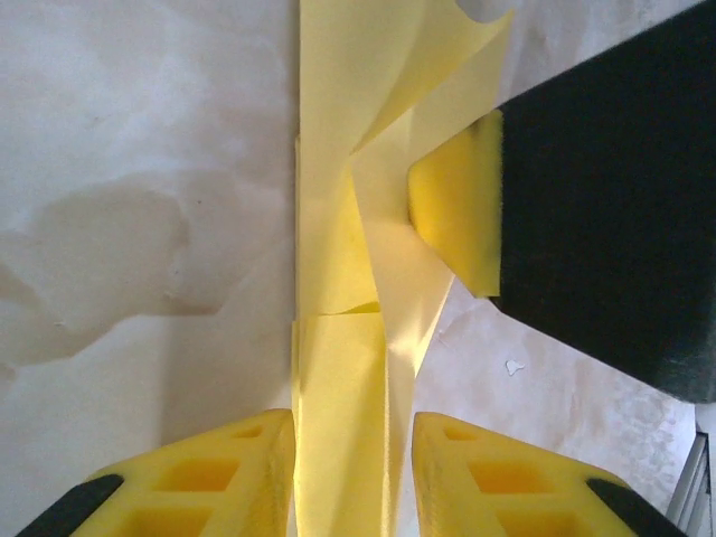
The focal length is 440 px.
Prompt: What's the z-distance of the surface at (236,449) from the camera?
Response: 72 millimeters

Prompt: Give the depth of the surface at (247,480) relative to the camera.
Response: 63 millimeters

Prompt: Is the camera closer to the surface at (228,37) than to the surface at (415,66)?
Response: yes

Prompt: How far away from the viewer does the surface at (76,99) sit?
Response: 73 millimeters

Prompt: Compare the depth of the surface at (79,90) and the surface at (370,85); which is closer to the camera?
Response: the surface at (79,90)

